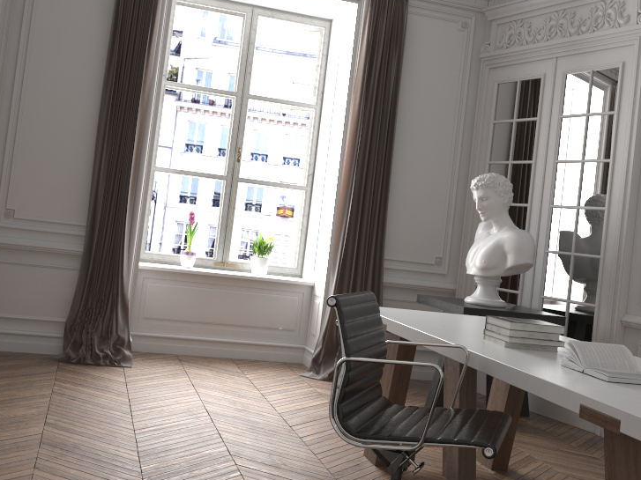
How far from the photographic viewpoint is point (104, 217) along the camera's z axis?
5.69 m

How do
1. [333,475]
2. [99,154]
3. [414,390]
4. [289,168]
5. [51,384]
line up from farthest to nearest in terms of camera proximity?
[289,168]
[414,390]
[99,154]
[51,384]
[333,475]

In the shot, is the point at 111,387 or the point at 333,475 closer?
the point at 333,475

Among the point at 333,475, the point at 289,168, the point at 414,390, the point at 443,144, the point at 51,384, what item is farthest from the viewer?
the point at 289,168

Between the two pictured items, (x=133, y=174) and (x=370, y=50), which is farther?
(x=370, y=50)

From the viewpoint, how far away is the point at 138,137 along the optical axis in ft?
18.7

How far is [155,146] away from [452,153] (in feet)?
8.21

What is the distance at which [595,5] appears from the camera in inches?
219

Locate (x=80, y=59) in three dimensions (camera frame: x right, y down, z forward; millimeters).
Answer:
(-1781, -1342, 5688)

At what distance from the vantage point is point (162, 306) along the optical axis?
6.29 m

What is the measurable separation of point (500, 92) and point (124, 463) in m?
4.26

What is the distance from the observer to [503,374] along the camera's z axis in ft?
8.90

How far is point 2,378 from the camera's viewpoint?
4795 mm

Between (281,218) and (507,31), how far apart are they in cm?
425

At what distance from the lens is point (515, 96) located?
617 centimetres

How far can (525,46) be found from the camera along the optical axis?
6071 mm

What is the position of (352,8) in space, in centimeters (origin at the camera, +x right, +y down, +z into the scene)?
(26, -193, 640)

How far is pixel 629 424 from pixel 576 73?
4108 millimetres

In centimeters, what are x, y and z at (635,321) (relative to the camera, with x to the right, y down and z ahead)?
(203, 53, 511)

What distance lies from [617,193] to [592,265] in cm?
53

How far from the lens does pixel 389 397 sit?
387 centimetres

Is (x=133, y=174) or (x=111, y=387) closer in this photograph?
(x=111, y=387)

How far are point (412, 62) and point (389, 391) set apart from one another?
3413 millimetres
